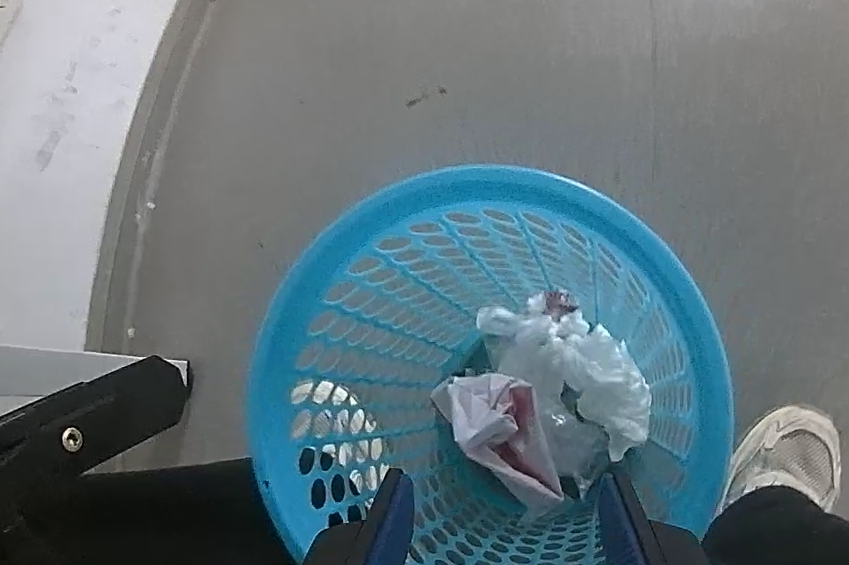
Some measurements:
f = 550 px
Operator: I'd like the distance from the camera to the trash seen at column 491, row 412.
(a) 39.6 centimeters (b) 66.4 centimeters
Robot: (a)
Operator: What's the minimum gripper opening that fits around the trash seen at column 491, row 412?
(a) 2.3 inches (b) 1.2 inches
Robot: (a)
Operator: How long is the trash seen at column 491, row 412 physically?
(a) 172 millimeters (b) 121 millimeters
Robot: (b)
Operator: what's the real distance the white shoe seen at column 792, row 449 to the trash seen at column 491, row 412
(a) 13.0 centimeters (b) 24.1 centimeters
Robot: (b)
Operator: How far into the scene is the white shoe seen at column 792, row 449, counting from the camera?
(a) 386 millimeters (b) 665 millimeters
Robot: (a)
